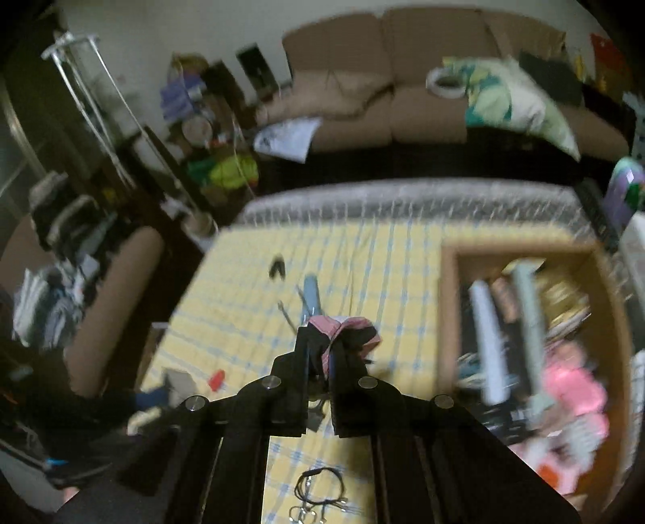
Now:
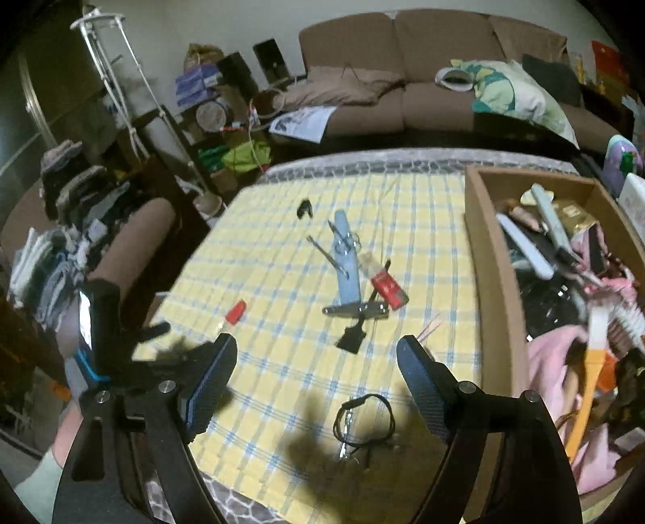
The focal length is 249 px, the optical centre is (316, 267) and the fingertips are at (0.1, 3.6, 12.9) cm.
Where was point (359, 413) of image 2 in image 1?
[316, 480]
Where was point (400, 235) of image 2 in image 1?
[368, 308]
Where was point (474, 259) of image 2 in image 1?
[439, 342]
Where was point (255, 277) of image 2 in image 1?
[232, 344]
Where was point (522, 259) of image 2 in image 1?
[478, 373]
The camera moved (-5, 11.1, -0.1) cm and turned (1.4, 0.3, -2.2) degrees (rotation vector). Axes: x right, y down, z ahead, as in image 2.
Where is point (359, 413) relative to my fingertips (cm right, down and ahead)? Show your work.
Same point in image 1: (316, 480)
Lens distortion: too large to triangulate
Depth ≈ 19.9 cm
Right of the camera ≈ 3.9 cm
Down from the camera ≈ 13.5 cm
From the fingertips = (right, down, depth) - fingertips = (3.9, 13.5, 19.9) - (0.1, 3.6, 12.9) = (3.8, 9.9, 7.0) cm
Between the fingers? no
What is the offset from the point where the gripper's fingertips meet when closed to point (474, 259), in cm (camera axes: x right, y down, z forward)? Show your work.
Same point in image 1: (439, 342)
Lens distortion: too large to triangulate
Depth ≈ 25.6 cm
Right of the camera ≈ 19.0 cm
Down from the camera ≈ -0.9 cm
From the fingertips = (right, down, depth) - fingertips = (19.0, -0.9, 25.6) - (0.1, 3.6, 12.9) = (18.9, -4.5, 12.7) cm
Between the fingers? no
